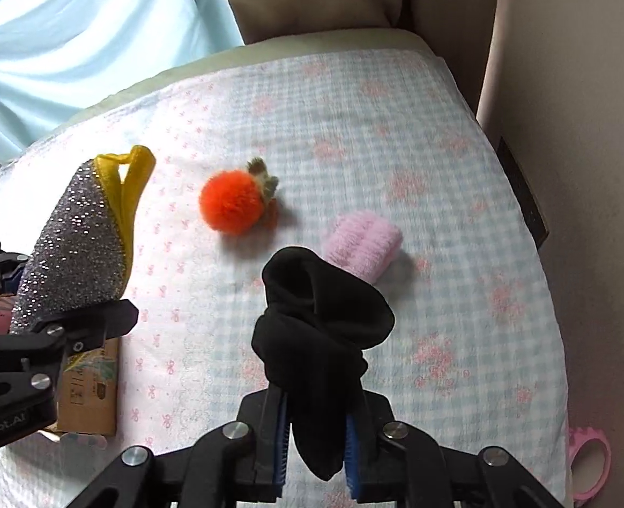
| depth excess of pixel (155,240) over pixel (257,187) | 0.057 metres |
| depth excess of pixel (298,43) over pixel (210,139) | 0.104 metres |
| depth excess of pixel (217,82) over pixel (379,211) | 0.180 metres |
| distance from camera to pixel (551,468) | 0.201 metres |
| pixel (155,240) distance from pixel (257,187) | 0.171 metres |
| pixel (298,43) to pixel (551,468) straight line | 0.785 metres |
